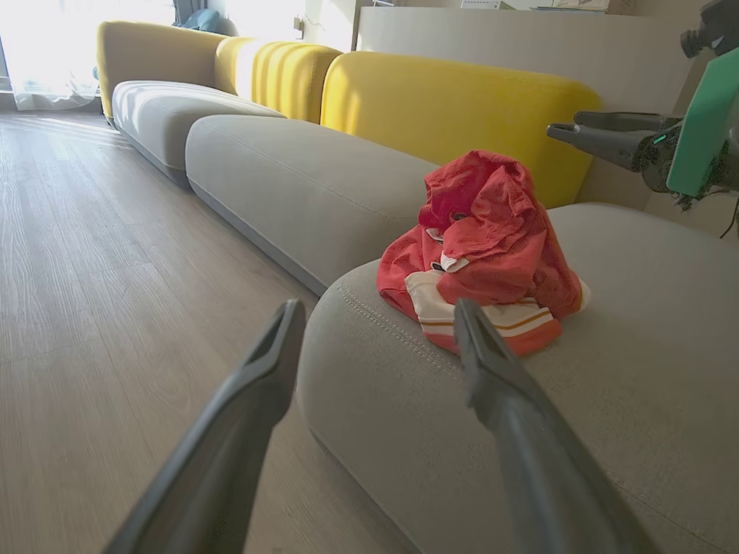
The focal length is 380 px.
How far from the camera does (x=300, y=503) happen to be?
0.584m

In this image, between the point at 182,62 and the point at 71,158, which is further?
the point at 182,62

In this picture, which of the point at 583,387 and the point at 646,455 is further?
the point at 583,387

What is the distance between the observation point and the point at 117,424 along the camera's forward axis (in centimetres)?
66.4

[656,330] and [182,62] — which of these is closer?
[656,330]

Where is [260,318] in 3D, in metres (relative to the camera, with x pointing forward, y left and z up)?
(0.977, 0.277, -0.104)

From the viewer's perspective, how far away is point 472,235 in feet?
1.337

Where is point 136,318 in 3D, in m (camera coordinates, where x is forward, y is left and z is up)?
(0.912, 0.550, -0.099)

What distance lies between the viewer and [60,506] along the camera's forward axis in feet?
1.762

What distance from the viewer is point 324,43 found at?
2110mm

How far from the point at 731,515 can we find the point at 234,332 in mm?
886

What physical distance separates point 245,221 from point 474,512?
1.035 metres

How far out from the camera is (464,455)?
370 millimetres

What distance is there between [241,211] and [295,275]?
0.288 meters

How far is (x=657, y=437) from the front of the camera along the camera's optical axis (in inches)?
12.63

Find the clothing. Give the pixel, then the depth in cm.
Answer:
[485, 231], 40.4 cm

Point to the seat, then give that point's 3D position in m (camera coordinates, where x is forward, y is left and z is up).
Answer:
(670, 362), at (0.396, -0.333, -0.095)

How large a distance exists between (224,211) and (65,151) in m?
1.349

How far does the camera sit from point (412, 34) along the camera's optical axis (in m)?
1.646
